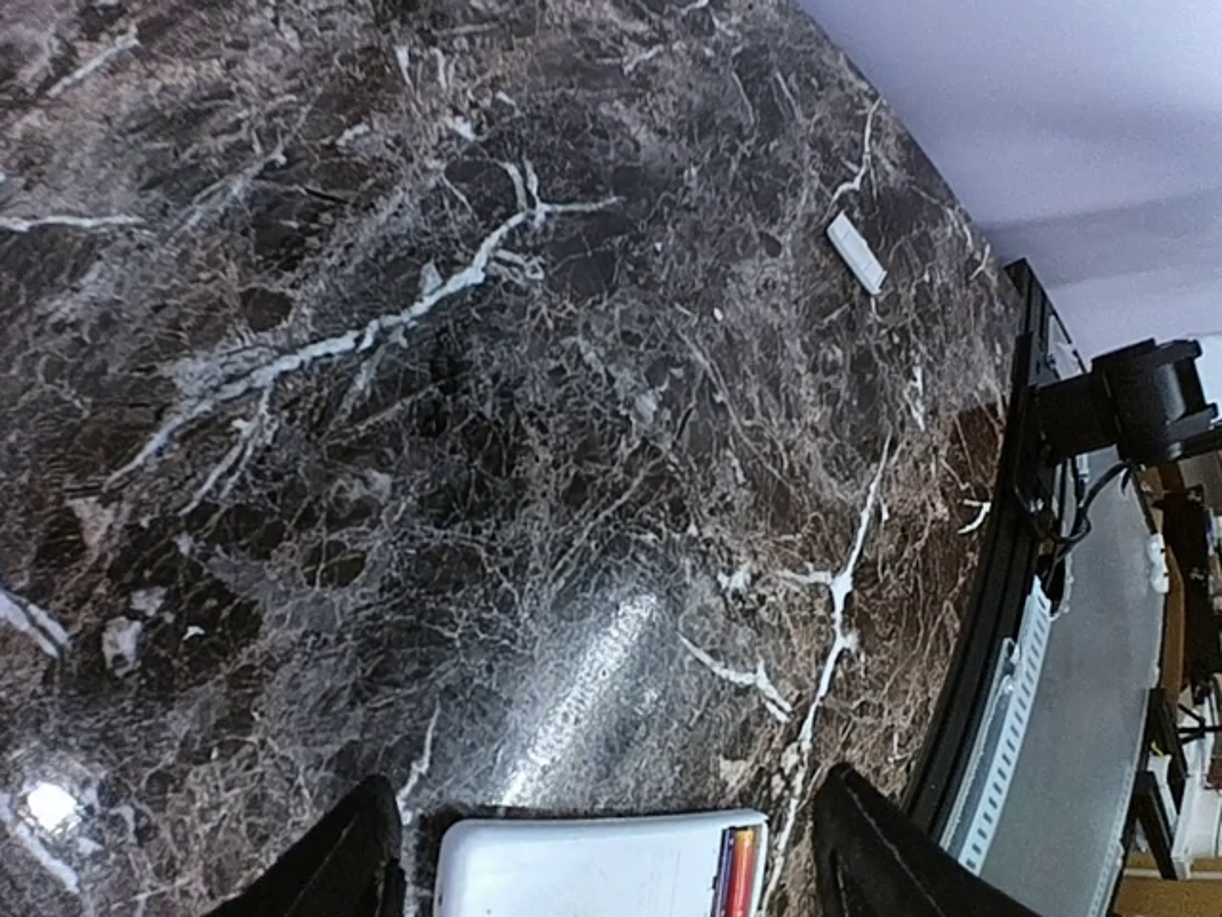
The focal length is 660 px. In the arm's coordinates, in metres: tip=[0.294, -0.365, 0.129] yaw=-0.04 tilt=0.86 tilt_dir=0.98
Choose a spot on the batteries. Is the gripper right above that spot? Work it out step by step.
Batteries: at (736, 870)
Going straight down, the gripper lands at: (417, 726)
Gap right in the image ≈ 0.120 m
Gap up in the image ≈ -0.066 m
Image right, in the arm's axes = (cos(yaw), sin(yaw)) = (cos(-0.04), sin(-0.04)) = (0.999, -0.040)
Image up, in the arm's axes = (-sin(yaw), cos(yaw)) = (0.040, 0.999)
Move = gap right × image right + gap up × image up = 0.120 × (0.999, -0.040) + (-0.066) × (0.040, 0.999) = (0.117, -0.071) m
Goal = tip + move = (0.294, -0.365) + (0.117, -0.071) = (0.411, -0.436) m
Distance to move = √(0.117² + (-0.071)²) = 0.137 m
Lined up (within 0.02 m)? 0.137 ≥ 0.02, so no
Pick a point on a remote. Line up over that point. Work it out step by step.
Remote: at (602, 870)
Going straight down, the gripper lands at: (417, 726)
Gap right in the image ≈ 0.056 m
Gap up in the image ≈ -0.050 m
Image right, in the arm's axes = (cos(yaw), sin(yaw)) = (cos(-0.04), sin(-0.04)) = (0.999, -0.040)
Image up, in the arm's axes = (-sin(yaw), cos(yaw)) = (0.040, 0.999)
Move = gap right × image right + gap up × image up = 0.056 × (0.999, -0.040) + (-0.050) × (0.040, 0.999) = (0.054, -0.052) m
Goal = tip + move = (0.294, -0.365) + (0.054, -0.052) = (0.348, -0.417) m
Distance to move = √(0.054² + (-0.052)²) = 0.075 m
Already lined up (within 0.02 m)? 0.075 ≥ 0.02, so no
